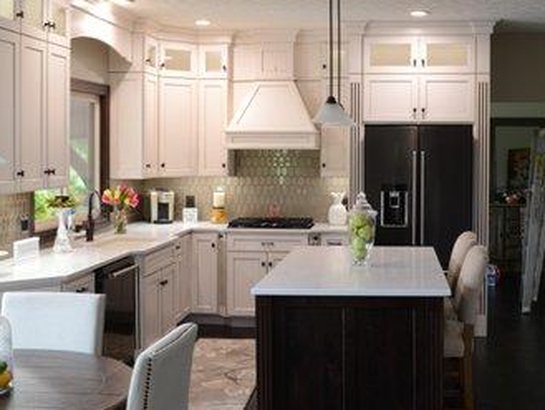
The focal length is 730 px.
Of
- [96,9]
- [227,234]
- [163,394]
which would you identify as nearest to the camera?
[163,394]

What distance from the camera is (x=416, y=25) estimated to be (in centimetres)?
612

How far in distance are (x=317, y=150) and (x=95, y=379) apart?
175 inches

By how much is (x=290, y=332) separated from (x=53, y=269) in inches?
62.1

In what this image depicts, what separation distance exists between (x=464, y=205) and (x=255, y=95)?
212 cm

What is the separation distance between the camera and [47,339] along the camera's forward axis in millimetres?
3358

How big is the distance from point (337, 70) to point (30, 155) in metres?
2.99

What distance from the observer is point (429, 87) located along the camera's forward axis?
6125mm

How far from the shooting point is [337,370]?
371cm

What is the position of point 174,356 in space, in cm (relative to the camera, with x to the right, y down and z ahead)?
(-33, 51, 252)

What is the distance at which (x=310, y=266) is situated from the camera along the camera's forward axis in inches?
169

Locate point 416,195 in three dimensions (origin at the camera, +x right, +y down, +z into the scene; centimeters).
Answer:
(121, -8, 604)

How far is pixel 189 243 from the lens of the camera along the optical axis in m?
6.60

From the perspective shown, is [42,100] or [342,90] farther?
[342,90]

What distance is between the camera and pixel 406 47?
245 inches

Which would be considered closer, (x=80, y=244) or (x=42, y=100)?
(x=42, y=100)

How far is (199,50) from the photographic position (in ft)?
22.3

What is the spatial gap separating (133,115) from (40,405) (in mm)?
4149

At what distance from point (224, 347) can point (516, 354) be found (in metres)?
2.31

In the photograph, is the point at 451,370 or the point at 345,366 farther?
the point at 451,370

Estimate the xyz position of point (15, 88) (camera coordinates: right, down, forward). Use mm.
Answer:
(-1485, -677, 4344)

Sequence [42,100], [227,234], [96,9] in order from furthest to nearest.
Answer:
1. [227,234]
2. [96,9]
3. [42,100]

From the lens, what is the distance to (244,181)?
711 cm
